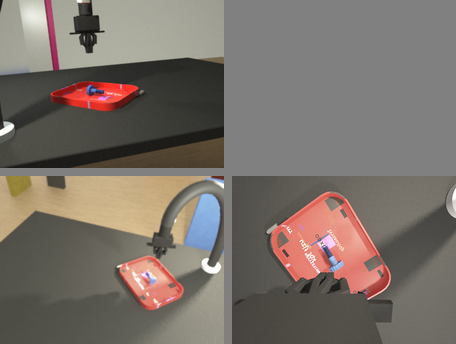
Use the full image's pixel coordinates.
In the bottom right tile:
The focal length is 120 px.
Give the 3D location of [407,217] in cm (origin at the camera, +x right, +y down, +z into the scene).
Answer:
(15.5, -10.3, 29.0)

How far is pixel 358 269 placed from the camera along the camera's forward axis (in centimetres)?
31.5

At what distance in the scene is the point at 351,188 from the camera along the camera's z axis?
28.0 cm

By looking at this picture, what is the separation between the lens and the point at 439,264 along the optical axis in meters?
0.31

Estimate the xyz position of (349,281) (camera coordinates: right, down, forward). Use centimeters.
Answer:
(1.6, 5.7, 32.2)

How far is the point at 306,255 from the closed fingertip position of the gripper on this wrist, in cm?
17.4

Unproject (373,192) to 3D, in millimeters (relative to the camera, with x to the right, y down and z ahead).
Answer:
(69, -160, 281)

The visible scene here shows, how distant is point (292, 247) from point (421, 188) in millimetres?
343

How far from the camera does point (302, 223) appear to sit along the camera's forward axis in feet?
0.97

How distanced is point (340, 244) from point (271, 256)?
185 millimetres

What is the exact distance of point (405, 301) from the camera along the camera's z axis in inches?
13.14

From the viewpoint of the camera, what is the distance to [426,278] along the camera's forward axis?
0.32 metres

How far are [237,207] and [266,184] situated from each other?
92 mm

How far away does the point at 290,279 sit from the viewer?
12.87 inches

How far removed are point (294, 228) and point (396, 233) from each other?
25.7 cm

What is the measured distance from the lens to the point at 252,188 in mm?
284

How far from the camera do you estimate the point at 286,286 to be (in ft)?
1.09

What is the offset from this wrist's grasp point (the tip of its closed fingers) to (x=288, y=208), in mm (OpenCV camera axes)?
(-115, -152, 134)

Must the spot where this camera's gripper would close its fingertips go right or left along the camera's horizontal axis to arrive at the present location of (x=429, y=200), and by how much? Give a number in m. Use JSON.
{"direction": "right", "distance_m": 0.226}

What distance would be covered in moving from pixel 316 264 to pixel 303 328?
10.67 inches

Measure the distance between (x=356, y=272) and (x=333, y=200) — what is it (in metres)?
0.19
